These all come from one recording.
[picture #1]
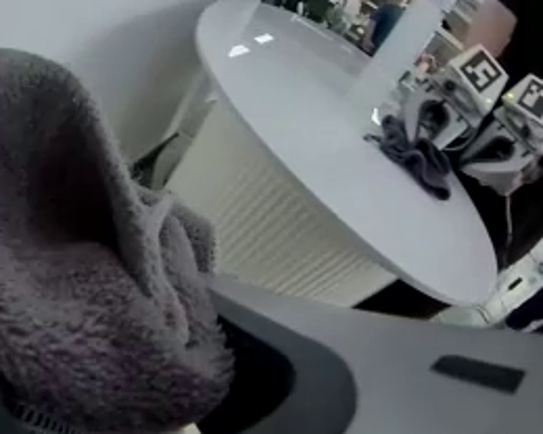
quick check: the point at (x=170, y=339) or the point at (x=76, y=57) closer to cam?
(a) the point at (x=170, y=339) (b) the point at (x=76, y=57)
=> (a) the point at (x=170, y=339)
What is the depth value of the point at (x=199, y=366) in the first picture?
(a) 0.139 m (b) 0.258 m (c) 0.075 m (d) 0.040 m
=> (c) 0.075 m
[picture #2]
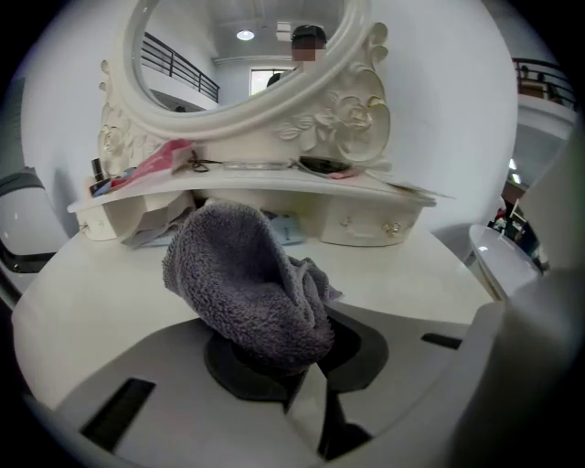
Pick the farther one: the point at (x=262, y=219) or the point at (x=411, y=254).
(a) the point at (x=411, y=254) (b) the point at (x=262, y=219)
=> (a) the point at (x=411, y=254)
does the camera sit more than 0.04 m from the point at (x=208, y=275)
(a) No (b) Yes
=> (b) Yes
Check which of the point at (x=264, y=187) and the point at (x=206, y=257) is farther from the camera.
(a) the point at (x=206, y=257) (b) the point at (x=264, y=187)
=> (b) the point at (x=264, y=187)
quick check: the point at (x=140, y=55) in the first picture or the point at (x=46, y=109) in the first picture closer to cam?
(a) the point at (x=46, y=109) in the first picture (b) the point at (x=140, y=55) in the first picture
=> (a) the point at (x=46, y=109) in the first picture
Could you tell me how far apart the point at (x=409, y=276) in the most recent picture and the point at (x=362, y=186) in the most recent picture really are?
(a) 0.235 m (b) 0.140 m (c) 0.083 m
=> (b) 0.140 m
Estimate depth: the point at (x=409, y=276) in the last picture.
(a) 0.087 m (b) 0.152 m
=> (b) 0.152 m
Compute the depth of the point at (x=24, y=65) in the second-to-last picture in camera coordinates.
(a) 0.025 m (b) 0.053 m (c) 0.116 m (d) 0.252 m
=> (b) 0.053 m
